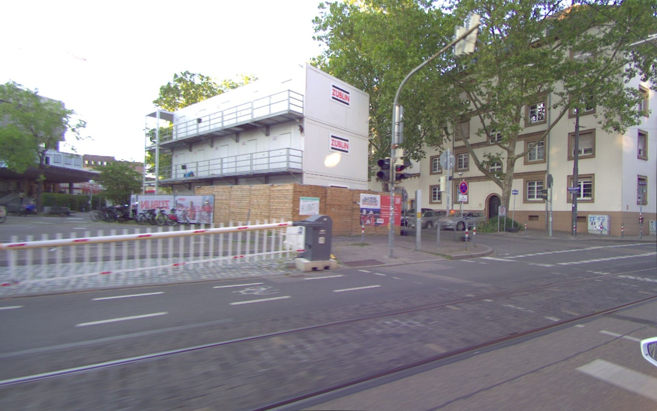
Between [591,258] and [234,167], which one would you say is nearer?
[591,258]

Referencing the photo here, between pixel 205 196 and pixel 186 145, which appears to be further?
pixel 186 145

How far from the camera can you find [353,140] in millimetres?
21338

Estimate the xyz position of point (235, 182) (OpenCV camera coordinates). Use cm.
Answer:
(-606, -156, 2144)

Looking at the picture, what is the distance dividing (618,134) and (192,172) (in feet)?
99.7

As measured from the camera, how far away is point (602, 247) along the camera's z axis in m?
14.7

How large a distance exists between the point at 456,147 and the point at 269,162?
22999 mm

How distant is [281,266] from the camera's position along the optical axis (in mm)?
9193

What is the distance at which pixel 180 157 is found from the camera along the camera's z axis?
86.4 ft

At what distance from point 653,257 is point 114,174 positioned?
3791 centimetres

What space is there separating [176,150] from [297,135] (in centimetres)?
1382

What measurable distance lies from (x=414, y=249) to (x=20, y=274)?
1123 cm

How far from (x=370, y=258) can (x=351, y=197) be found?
27.5 ft

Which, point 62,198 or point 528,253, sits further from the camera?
point 62,198

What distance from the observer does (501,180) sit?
1021 inches

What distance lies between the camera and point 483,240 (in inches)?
665

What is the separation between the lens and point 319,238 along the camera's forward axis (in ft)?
30.1

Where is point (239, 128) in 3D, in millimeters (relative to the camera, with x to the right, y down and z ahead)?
(-5835, -4851, 21502)

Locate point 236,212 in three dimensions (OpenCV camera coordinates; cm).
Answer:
(-543, 26, 1944)

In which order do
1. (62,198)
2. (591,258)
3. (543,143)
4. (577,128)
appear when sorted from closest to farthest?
1. (591,258)
2. (577,128)
3. (543,143)
4. (62,198)

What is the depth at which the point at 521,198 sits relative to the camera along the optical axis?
29.0 meters

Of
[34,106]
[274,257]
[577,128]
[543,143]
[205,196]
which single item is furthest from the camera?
[34,106]

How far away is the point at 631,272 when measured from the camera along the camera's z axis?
864cm
